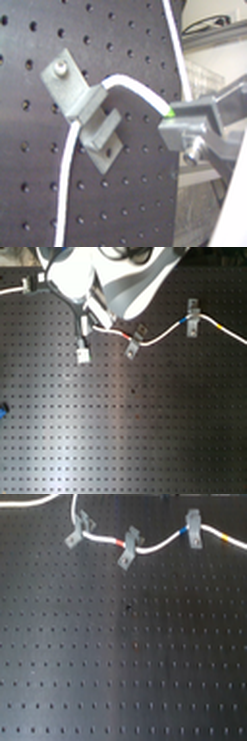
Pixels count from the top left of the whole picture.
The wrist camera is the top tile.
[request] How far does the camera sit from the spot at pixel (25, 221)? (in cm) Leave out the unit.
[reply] 14.5
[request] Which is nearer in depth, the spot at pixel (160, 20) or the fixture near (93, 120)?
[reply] fixture near (93, 120)
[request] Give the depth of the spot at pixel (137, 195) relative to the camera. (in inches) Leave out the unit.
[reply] 8.3
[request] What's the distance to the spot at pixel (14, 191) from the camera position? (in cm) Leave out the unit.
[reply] 14.0
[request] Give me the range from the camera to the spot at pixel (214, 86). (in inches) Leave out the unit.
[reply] 21.4
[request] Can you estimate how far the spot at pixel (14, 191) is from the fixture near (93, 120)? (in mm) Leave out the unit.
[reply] 81
